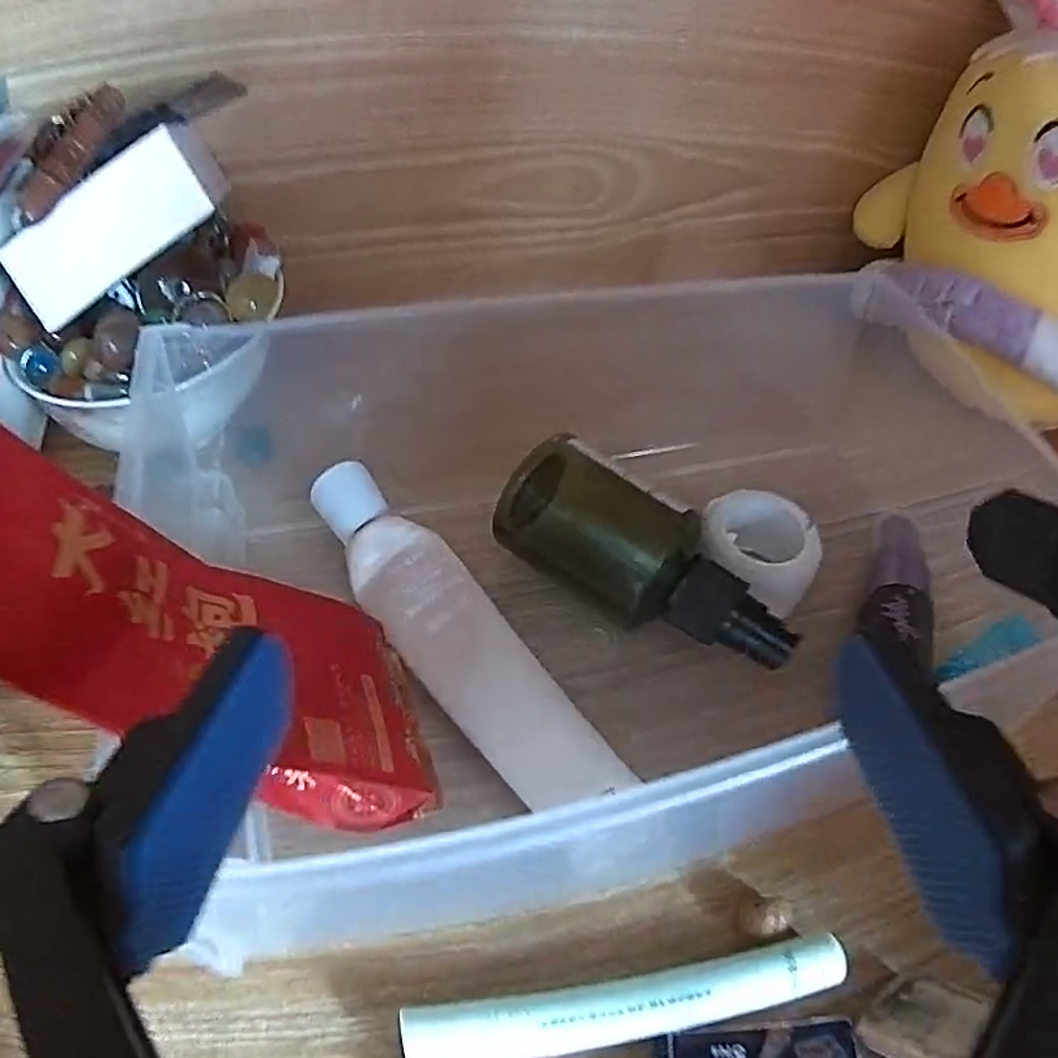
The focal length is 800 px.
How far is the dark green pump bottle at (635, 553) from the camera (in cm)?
23.2
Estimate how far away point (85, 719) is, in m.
0.112
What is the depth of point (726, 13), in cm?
30.7
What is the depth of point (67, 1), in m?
0.225
